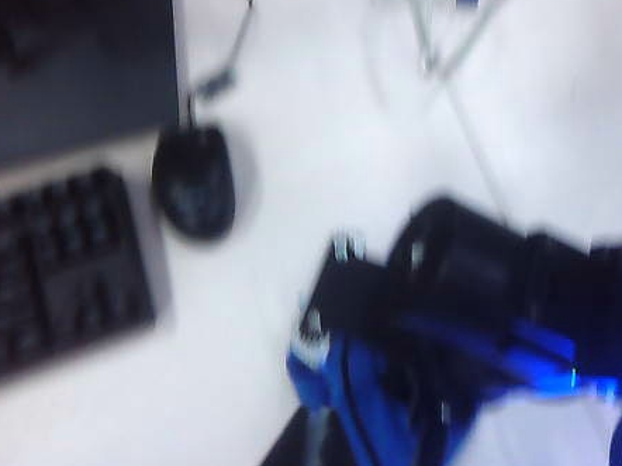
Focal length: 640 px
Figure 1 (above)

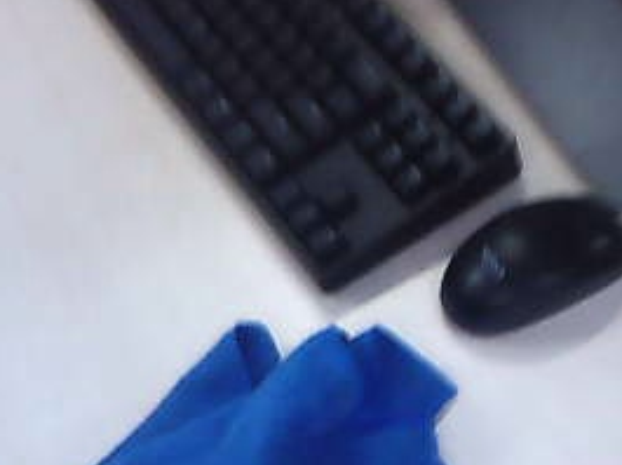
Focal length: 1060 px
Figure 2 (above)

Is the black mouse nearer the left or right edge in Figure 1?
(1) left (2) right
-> (1)
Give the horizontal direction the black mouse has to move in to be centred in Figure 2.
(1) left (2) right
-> (1)
